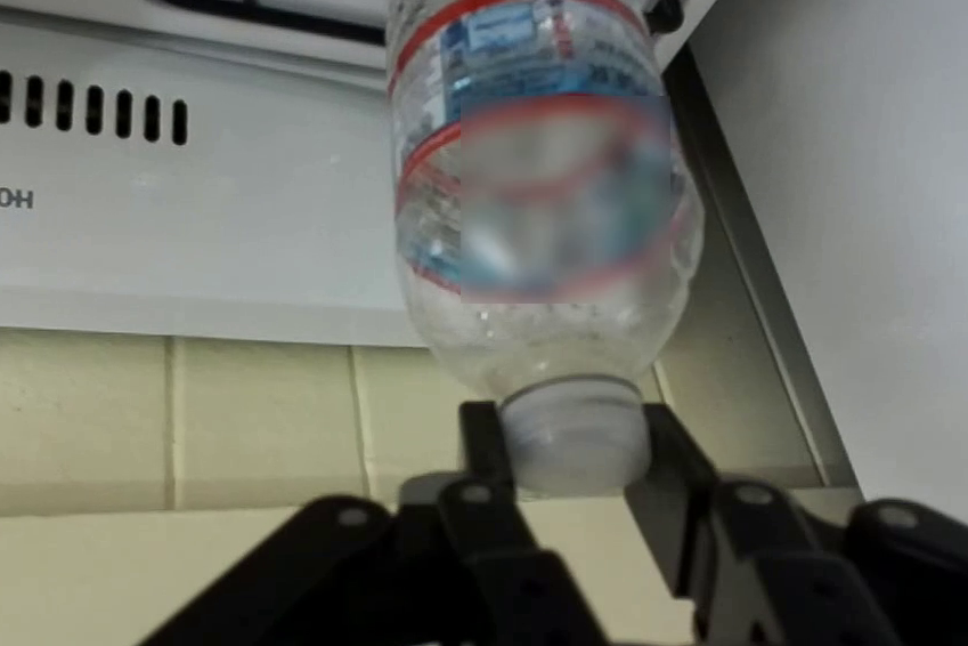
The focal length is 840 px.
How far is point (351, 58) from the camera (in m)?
0.370
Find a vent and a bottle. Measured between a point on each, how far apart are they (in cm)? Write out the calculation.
Vent: pixel (21, 95), depth ≈ 32.2 cm
Bottle: pixel (547, 206), depth ≈ 16.5 cm
Offset across the image ≈ 19.1 cm
Depth offset = 32.2 − 16.5 = 15.7 cm
Straight-line distance = √(offset across the image² + depth offset²) = √(19.1² + 15.7²) = 24.7 cm
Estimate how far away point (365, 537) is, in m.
0.115
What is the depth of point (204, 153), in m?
0.345
